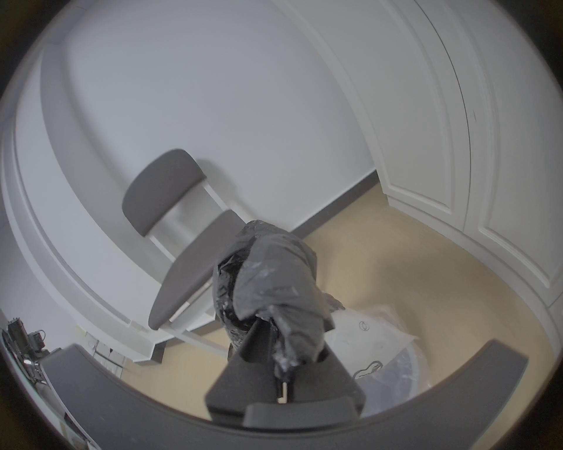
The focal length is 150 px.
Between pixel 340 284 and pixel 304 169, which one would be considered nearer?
pixel 340 284

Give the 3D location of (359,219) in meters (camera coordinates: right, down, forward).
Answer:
(0.413, -0.037, 0.748)

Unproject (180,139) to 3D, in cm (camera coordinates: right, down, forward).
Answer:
(-46.1, -39.7, 55.4)

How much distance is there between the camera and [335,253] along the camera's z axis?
2.264 ft

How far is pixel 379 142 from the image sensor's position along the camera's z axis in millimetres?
456

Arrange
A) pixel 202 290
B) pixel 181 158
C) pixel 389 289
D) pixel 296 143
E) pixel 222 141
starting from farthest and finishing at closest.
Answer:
pixel 296 143 > pixel 222 141 > pixel 181 158 > pixel 389 289 > pixel 202 290

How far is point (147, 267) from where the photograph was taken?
1.699 feet

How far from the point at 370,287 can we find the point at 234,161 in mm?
773

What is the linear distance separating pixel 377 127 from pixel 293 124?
0.376 m

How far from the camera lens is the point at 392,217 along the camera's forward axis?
0.619 metres

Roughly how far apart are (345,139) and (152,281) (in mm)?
1173

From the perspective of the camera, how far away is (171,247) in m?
0.713

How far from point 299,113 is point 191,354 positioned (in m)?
1.457

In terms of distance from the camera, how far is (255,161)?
67.8 cm

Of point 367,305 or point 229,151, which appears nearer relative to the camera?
point 367,305

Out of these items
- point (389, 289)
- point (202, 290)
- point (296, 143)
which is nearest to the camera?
point (202, 290)

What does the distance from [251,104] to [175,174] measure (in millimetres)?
442

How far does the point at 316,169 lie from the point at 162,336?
1.461 meters

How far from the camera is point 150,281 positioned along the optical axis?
0.519m

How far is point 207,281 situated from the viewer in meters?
0.307

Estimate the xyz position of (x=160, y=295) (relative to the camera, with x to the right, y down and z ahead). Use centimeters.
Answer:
(-37.7, 21.4, 36.7)

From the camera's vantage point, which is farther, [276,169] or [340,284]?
[276,169]

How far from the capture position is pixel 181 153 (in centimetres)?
51.2
